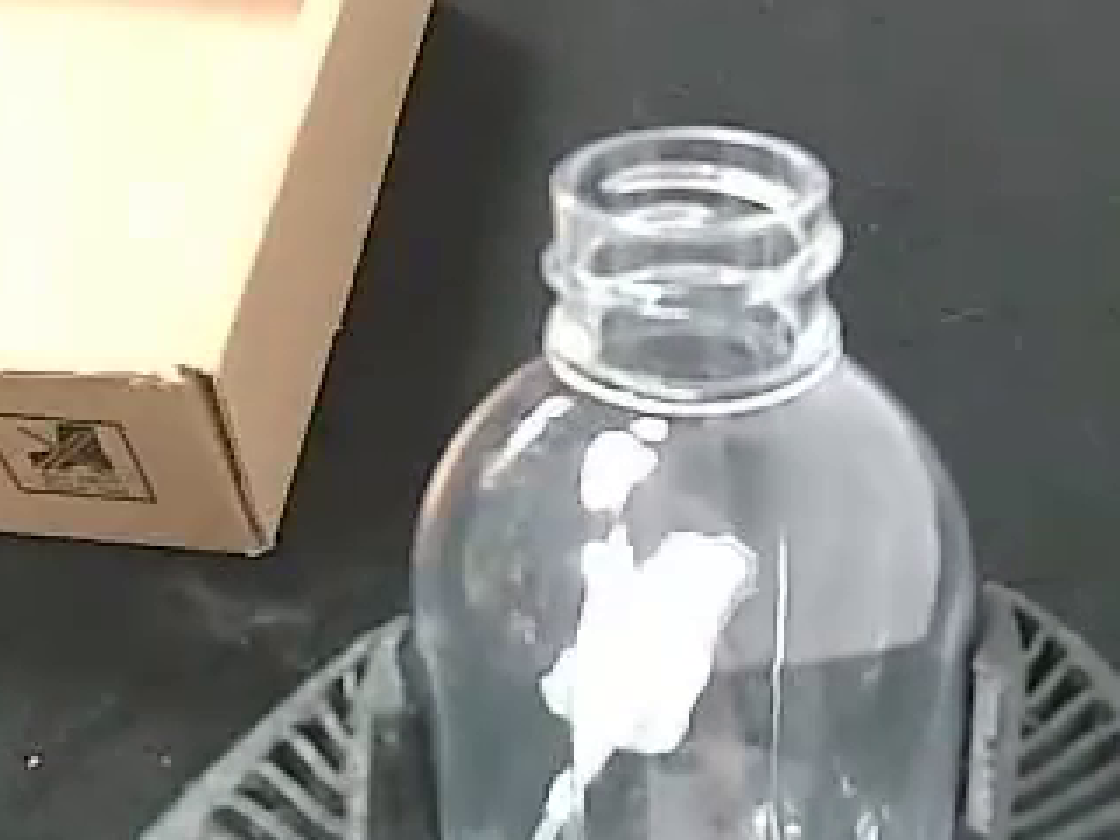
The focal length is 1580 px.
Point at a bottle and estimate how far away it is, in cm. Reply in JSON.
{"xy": [694, 589], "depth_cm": 10.3}
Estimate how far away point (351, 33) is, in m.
0.272
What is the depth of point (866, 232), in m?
0.301
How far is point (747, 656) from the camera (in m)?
0.104
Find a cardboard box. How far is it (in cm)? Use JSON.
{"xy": [19, 54], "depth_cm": 32.6}
